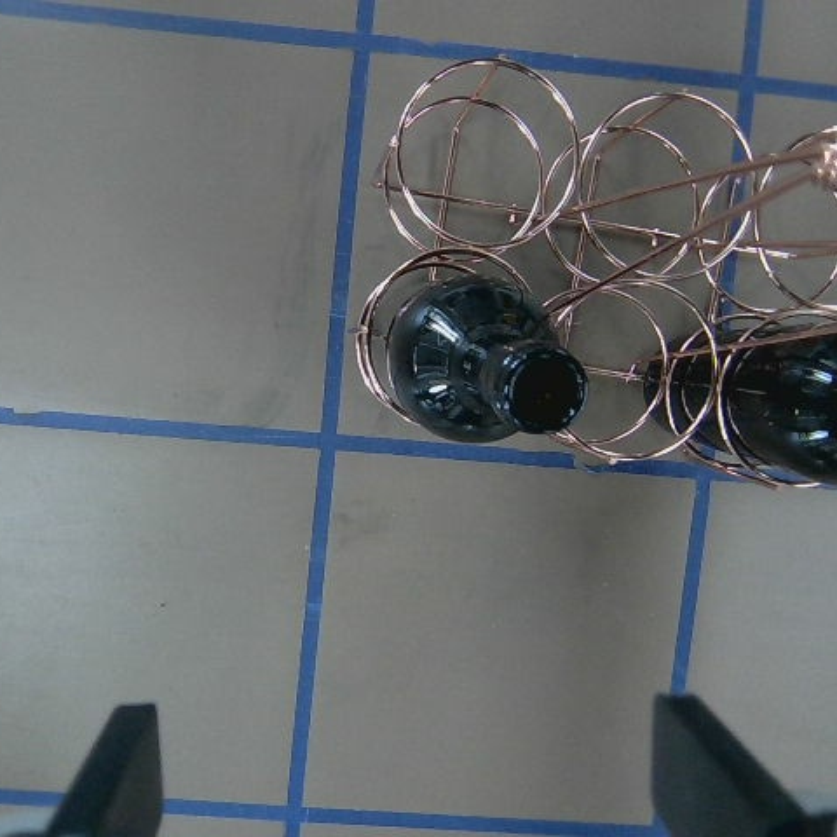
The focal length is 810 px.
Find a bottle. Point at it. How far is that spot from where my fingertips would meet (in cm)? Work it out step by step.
Where the fingertips would meet: at (400, 713), depth ≈ 16.0 cm
Bottle: at (450, 332), depth ≈ 31.9 cm
Ahead = object depth - fingertip depth = 31.9 - 16.0 = 15.9 cm
Right of the fingertips ≈ 3.2 cm
Down from the fingertips ≈ -9.3 cm
Distance = √(ahead² + right² + down²) = √(15.9² + 3.2² + (-9.3)²) = 18.7 cm
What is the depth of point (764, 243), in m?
0.477
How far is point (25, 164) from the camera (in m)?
0.468
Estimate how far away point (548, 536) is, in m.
0.502
